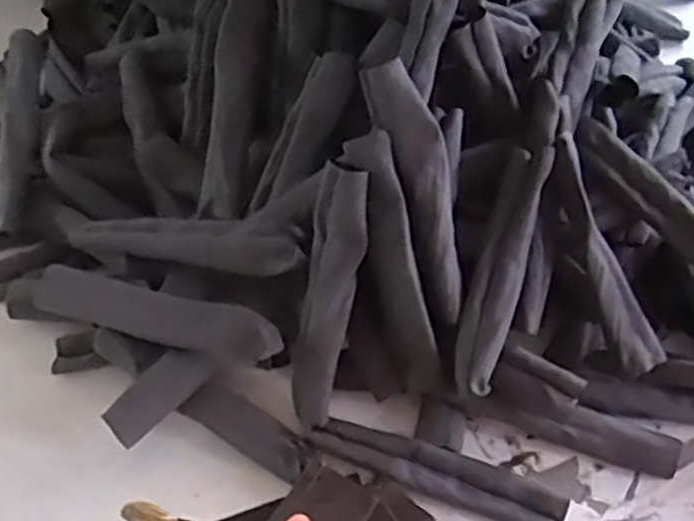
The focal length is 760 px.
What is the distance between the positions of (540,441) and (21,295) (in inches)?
16.19

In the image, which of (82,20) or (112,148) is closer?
(112,148)

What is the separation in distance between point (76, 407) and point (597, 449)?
0.382 meters

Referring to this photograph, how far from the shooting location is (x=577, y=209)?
0.568 meters

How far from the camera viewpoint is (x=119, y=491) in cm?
53.2

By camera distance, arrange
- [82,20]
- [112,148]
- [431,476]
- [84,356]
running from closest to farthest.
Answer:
[431,476], [84,356], [112,148], [82,20]

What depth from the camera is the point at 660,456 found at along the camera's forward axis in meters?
0.542

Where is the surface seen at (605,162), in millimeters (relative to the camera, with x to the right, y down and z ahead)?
(204, -77, 596)

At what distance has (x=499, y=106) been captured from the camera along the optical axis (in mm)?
602

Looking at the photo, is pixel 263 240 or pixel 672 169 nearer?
pixel 263 240

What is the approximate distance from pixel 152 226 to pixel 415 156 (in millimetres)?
205

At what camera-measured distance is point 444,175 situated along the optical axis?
524 mm

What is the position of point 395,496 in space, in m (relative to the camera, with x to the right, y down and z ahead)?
(0.033, 0.161, 0.522)

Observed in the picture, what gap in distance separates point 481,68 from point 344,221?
0.555ft

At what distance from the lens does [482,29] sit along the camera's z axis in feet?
1.858

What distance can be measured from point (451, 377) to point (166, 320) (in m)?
0.207

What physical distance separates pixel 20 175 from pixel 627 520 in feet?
1.786

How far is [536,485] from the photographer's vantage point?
526 mm

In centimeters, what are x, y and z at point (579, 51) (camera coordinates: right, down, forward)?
(18.7, -16.8, 60.7)

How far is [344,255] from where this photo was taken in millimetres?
526

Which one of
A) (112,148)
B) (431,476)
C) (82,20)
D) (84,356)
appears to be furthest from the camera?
(82,20)

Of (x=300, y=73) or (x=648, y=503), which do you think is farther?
(x=300, y=73)

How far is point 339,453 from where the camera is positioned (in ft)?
1.776
